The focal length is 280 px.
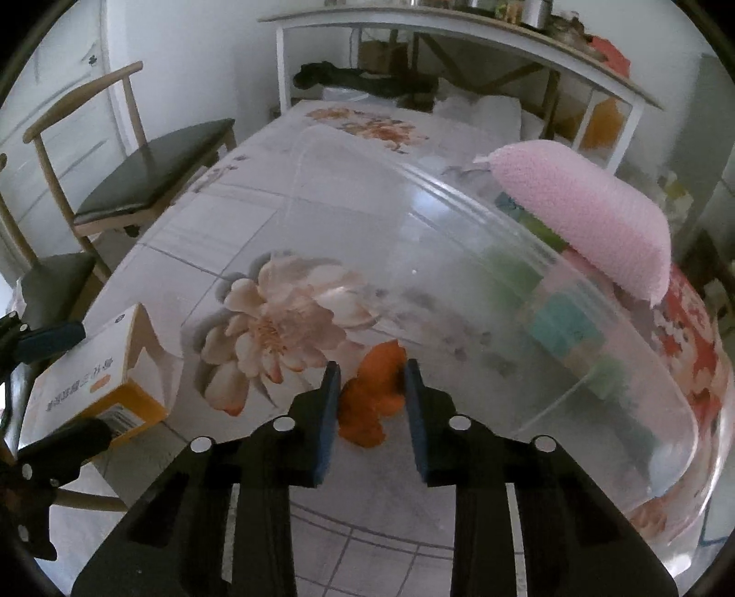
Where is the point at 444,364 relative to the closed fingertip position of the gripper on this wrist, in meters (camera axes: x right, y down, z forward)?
(0.035, -0.004, 0.013)

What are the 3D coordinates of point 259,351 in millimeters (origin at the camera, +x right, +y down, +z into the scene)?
(-60, 26, 139)

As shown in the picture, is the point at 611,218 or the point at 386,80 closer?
the point at 611,218

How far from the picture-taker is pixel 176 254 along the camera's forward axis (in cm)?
17.7

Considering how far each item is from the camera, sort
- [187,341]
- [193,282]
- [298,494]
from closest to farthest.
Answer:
[298,494]
[187,341]
[193,282]

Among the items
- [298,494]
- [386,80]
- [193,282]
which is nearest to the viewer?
[298,494]

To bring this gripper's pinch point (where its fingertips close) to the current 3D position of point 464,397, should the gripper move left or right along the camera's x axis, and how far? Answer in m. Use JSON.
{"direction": "right", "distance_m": 0.044}

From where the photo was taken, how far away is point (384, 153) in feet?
0.945

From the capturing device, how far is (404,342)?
5.87 inches

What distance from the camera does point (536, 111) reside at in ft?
3.010

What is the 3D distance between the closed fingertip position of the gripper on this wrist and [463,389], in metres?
0.045

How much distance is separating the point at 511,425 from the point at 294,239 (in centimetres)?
17.9

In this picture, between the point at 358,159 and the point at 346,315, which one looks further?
the point at 358,159

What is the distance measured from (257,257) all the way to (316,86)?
982 millimetres

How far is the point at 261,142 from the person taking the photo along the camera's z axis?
0.305m

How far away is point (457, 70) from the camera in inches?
42.09

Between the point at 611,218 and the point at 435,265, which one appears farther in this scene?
the point at 435,265

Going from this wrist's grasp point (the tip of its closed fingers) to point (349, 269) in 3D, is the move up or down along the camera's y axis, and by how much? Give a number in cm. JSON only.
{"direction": "up", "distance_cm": 5.7}

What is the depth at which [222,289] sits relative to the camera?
16.2 centimetres

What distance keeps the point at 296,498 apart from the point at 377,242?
0.162 metres

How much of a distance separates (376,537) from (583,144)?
1618 millimetres

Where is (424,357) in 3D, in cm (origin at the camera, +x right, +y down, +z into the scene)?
(2.6, 2.9, 14.4)

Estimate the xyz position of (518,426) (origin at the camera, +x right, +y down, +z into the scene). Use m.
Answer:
(0.074, 0.064, 0.122)

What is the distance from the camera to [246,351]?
0.454ft

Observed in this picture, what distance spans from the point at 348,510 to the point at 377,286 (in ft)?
0.405

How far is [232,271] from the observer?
17.1 cm

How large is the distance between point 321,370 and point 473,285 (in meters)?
0.109
